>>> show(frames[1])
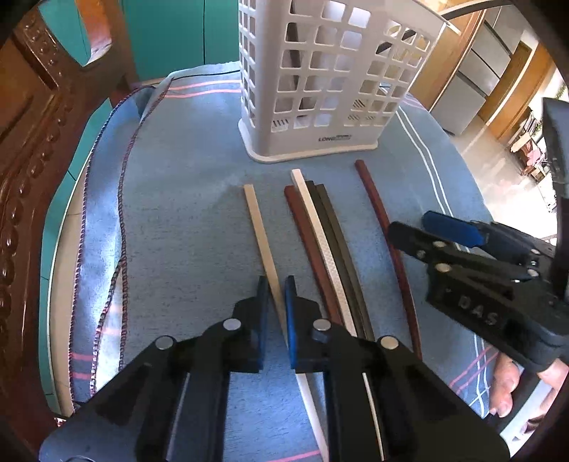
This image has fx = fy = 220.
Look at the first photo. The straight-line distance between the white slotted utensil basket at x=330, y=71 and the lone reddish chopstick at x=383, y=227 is 4.7 inches.
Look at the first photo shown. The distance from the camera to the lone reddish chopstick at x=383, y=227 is 6.1 inches.
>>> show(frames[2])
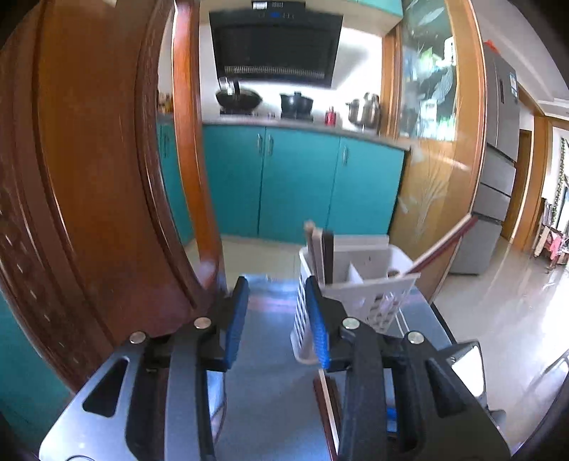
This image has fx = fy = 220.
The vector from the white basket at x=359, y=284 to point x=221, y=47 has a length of 68.5 inches.
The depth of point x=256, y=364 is 10.1 inches.
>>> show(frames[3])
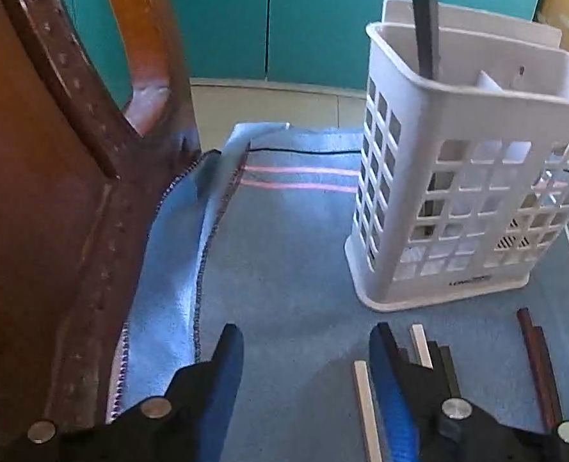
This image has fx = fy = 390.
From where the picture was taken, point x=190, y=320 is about 8.4 inches away.
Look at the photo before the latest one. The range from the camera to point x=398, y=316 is 12.9 inches.
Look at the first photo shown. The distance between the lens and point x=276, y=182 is 6.3 inches.
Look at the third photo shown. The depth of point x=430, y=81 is 5.0 inches.
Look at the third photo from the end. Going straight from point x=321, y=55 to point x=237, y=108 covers 4.6 inches.
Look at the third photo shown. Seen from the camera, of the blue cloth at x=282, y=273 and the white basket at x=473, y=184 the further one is the blue cloth.
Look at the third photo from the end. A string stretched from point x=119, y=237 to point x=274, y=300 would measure 4.2 inches.
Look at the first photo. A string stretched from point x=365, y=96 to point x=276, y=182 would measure 3.9 inches.
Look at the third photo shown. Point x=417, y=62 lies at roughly 7.1 inches from the camera.
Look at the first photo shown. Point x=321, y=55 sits 3.7 inches from the camera.
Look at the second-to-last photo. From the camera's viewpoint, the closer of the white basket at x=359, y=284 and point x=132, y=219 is point x=132, y=219.
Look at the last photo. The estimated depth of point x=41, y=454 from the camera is 2.3 inches.
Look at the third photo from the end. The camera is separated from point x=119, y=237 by 4.5 inches.
